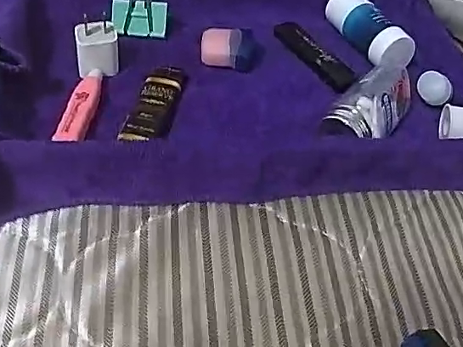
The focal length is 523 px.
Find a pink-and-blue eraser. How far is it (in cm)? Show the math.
Location: (227, 47)
Opposite edges: (200, 47), (254, 51)
Size in pixels = sqrt((254 - 200)^2 + (51 - 47)^2) = 54 px
Real size: about 3.8 cm
Distance = focal length * real size / size in pixels = 523 * 3.8 / 54 = 36.8 cm
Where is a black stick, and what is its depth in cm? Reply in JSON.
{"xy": [315, 55], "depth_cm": 35.9}
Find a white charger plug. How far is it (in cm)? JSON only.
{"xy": [95, 45], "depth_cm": 32.7}
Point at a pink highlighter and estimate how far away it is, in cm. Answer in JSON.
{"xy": [79, 106], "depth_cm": 30.6}
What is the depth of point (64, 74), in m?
0.345
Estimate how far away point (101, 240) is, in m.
0.264
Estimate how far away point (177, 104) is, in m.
0.329
